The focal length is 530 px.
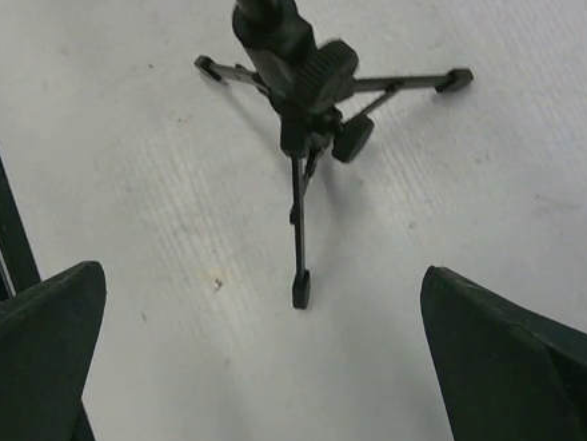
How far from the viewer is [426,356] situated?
0.947 ft

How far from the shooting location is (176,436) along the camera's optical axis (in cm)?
30.4

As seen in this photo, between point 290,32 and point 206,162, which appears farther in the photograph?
point 206,162

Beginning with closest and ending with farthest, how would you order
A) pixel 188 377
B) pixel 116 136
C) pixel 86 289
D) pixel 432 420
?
1. pixel 86 289
2. pixel 432 420
3. pixel 188 377
4. pixel 116 136

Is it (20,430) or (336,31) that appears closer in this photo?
(20,430)

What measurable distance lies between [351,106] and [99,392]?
0.747 ft

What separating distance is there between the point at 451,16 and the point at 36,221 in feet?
0.932

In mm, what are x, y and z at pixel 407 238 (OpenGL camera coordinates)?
(63, -10, -296)

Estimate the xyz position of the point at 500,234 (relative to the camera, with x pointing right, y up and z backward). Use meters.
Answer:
(0.113, -0.008, -0.290)

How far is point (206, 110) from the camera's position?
0.321 metres

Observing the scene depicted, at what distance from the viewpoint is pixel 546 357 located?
85 millimetres

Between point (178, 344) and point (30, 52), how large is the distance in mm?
218

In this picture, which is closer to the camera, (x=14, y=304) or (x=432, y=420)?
(x=14, y=304)

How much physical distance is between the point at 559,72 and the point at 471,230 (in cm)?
10.0

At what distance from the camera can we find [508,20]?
0.300m

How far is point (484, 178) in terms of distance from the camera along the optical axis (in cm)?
29.4

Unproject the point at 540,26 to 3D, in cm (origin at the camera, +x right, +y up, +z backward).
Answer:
(13.9, 10.9, -29.7)

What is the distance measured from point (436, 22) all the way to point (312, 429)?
0.796 feet

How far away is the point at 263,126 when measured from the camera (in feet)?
1.032

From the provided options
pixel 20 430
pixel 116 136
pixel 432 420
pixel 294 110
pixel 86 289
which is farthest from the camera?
pixel 116 136

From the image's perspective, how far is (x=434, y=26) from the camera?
1.003 feet

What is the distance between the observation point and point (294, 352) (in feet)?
0.981

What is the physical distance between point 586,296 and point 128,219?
262 millimetres
